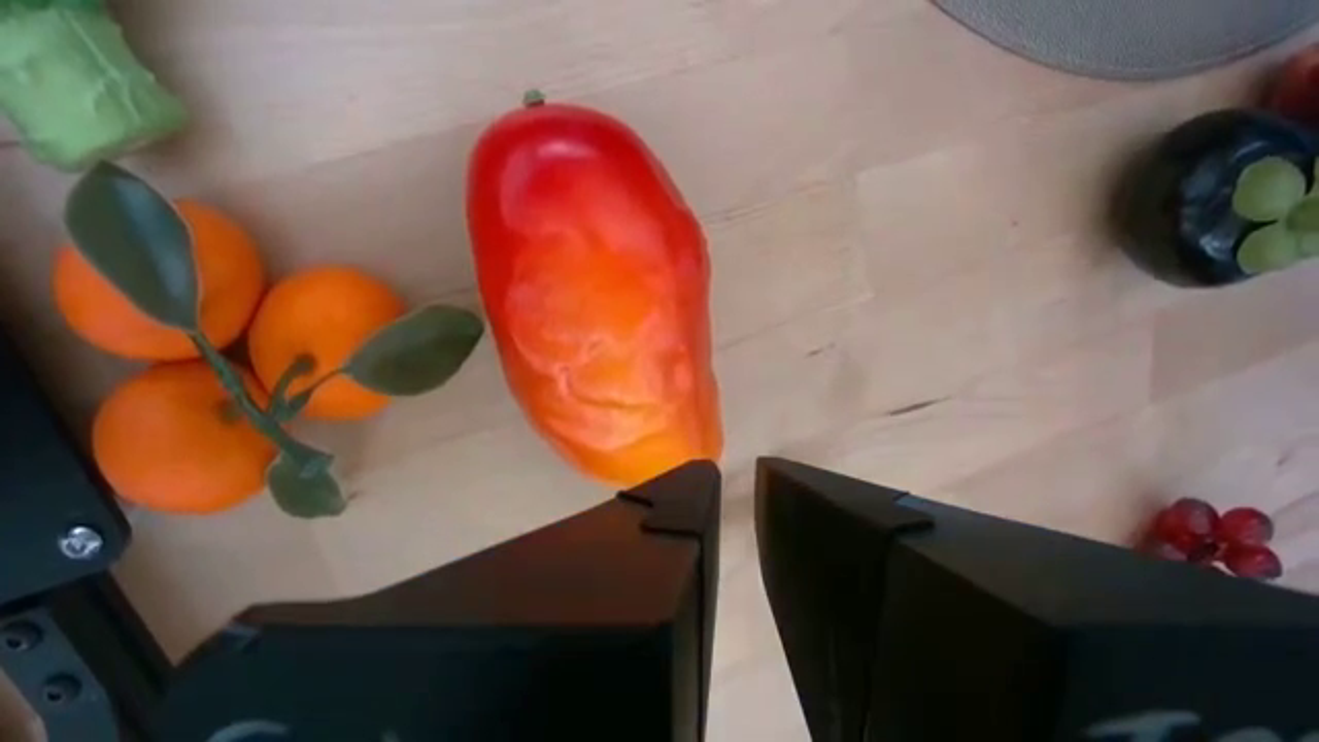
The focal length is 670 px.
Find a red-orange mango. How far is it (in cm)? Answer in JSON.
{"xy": [594, 289], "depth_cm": 15.6}
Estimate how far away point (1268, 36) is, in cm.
25.9
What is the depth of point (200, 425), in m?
0.159
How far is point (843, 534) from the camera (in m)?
0.072
